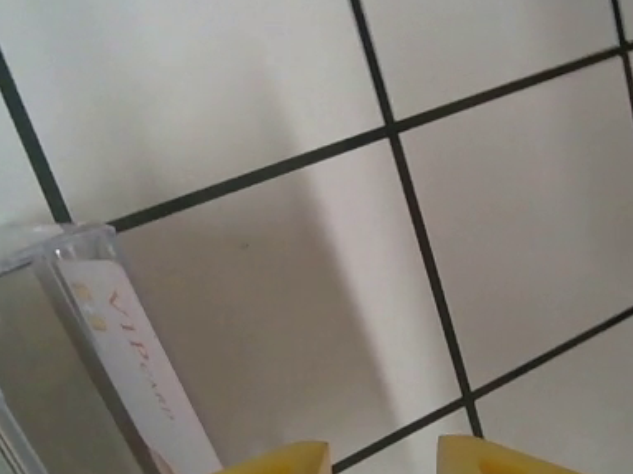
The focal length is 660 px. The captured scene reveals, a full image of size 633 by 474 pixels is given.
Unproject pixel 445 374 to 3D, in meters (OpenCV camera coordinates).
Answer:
(0.045, 0.048, 0.226)

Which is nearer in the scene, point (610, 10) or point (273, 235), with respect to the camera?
point (273, 235)

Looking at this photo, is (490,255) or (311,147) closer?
(311,147)

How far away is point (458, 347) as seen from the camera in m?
0.23

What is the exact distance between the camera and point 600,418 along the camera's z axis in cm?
25.2

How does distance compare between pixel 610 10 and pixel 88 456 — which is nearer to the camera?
pixel 88 456

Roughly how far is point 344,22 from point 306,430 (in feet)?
0.42

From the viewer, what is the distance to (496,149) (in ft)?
0.73

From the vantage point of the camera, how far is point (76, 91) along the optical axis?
0.582 ft

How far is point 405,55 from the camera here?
0.676 feet

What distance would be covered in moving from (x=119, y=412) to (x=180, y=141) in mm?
79

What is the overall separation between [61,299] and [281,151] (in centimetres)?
7.4

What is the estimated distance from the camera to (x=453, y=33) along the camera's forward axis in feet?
0.69

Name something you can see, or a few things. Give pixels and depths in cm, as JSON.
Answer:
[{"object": "pale credit card", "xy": [142, 382], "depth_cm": 14.0}]

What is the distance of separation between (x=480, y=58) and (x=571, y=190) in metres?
0.06

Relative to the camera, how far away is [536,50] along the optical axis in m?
0.22

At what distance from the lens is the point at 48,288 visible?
18.0 centimetres

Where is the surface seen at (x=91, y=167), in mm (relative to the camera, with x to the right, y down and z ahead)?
(-60, -19, 181)
